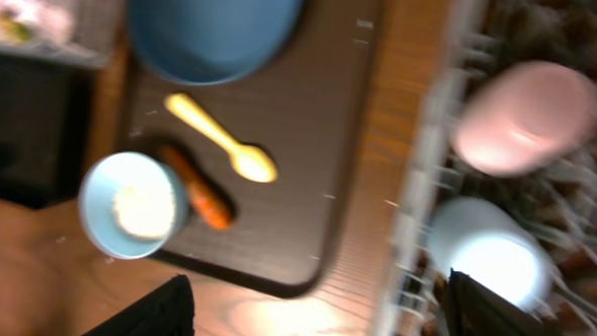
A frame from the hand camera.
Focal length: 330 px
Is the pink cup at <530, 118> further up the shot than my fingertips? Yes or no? Yes.
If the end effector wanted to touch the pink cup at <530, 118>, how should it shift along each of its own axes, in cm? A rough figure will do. Go 14cm to the right, 2cm up and 13cm forward.
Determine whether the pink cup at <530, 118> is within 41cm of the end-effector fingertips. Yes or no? Yes.
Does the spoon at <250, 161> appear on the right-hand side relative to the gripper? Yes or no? No.
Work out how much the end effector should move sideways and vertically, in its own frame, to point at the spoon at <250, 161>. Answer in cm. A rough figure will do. The in-plane displacement from the gripper axis to the spoon at <250, 161> amounts to 7cm to the left and 7cm down.
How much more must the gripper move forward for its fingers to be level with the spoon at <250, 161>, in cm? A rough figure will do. Around 28cm to go.
